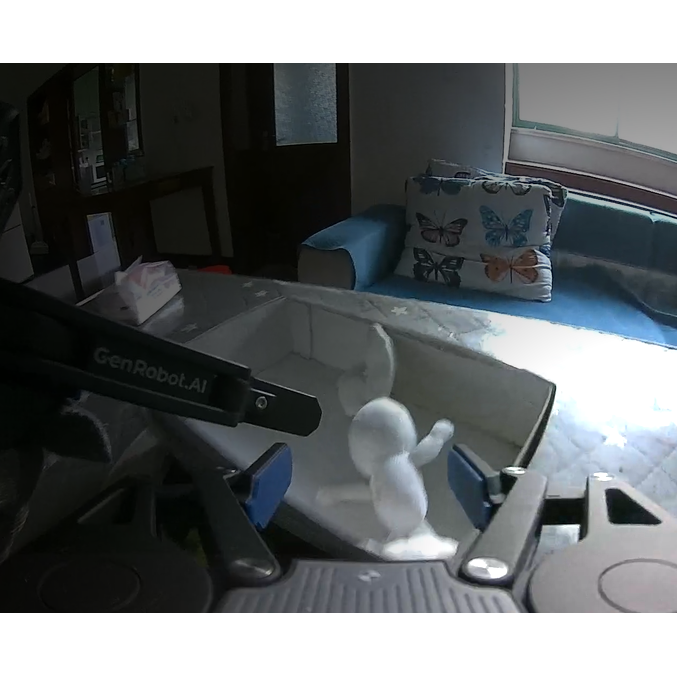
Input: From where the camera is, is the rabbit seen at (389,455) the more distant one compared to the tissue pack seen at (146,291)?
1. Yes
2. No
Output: 2
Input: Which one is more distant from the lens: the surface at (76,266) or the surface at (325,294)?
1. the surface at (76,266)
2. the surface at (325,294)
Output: 1
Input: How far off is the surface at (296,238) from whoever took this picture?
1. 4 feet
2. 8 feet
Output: 2
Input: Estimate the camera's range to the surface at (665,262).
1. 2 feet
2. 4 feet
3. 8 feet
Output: 2
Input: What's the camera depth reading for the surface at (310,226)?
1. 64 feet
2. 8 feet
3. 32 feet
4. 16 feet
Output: 2
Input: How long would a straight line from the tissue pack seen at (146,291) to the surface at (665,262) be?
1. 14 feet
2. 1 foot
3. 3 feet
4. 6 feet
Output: 4
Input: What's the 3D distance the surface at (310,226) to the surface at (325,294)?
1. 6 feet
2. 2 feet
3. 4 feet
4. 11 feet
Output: 1
